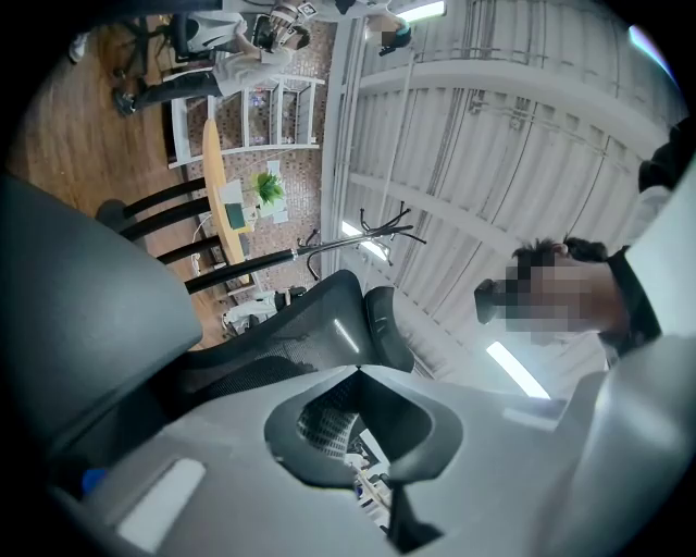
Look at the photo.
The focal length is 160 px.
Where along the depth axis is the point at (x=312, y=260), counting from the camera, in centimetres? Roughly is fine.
Approx. 374 cm
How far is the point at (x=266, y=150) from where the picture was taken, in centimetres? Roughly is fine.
Approx. 204 cm
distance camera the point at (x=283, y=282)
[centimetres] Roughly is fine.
Approx. 358 cm
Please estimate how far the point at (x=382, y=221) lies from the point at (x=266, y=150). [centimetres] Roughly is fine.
Approx. 222 cm
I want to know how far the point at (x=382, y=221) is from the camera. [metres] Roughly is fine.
Approx. 2.58 m
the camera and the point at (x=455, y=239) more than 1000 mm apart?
Yep
